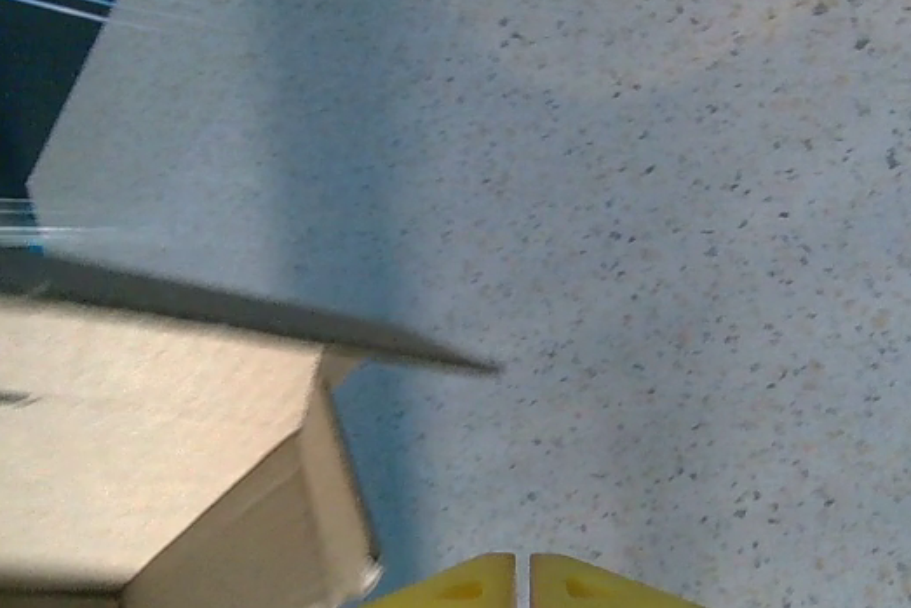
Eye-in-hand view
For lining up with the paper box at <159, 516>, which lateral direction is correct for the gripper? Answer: left
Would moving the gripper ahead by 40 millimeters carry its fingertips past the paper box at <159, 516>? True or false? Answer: False
